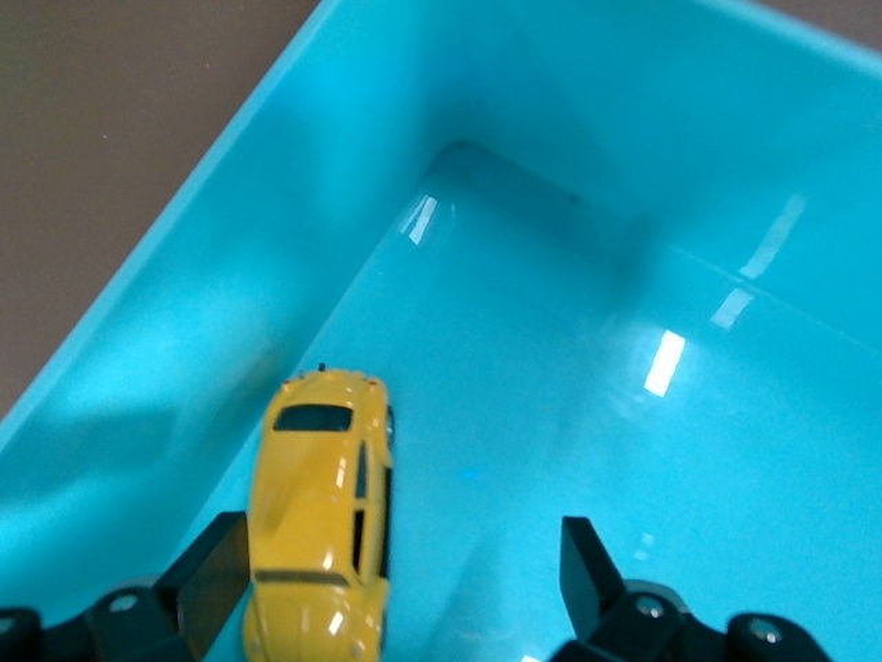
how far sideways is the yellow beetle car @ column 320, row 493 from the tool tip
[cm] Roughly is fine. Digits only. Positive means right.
-3
